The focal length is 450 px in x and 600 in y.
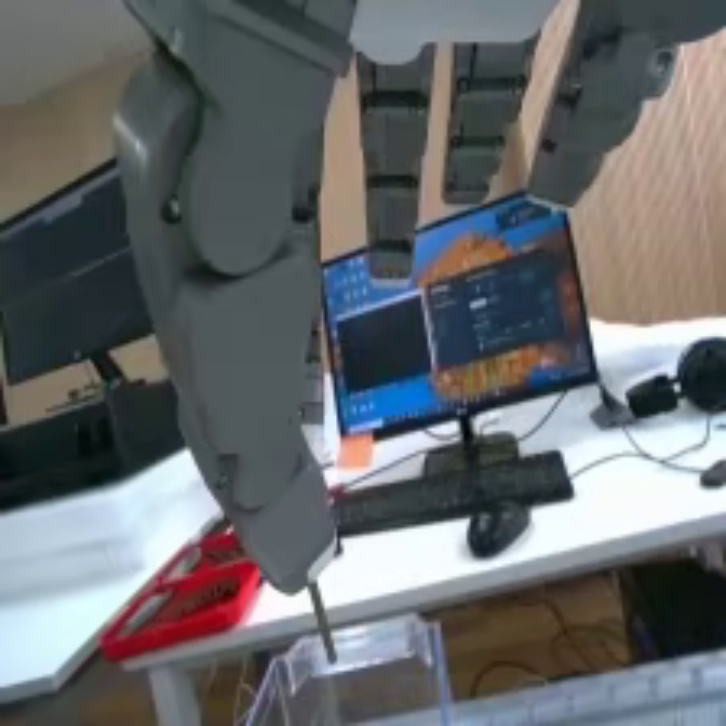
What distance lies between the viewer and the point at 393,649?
10.71 inches

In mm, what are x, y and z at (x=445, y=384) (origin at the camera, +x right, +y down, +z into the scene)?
(167, 37, 956)

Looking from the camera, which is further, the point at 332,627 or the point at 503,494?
the point at 503,494

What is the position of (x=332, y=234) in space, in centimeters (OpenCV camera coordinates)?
(-21.8, -58.2, 271.6)

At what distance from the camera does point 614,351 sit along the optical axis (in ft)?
3.075

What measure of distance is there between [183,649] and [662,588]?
84.5 centimetres

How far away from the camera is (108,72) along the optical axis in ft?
9.087

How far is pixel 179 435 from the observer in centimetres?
116.1

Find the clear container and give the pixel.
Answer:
(393, 653)

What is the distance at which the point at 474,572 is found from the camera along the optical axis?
0.576 meters

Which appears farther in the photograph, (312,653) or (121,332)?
(121,332)

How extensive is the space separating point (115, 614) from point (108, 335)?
1.718 feet

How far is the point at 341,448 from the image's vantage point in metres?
0.984

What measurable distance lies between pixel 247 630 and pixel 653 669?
1.614 feet

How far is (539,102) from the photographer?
2350 mm

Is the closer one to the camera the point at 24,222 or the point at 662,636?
the point at 662,636

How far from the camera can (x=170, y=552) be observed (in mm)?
988

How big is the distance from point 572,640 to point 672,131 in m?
2.005
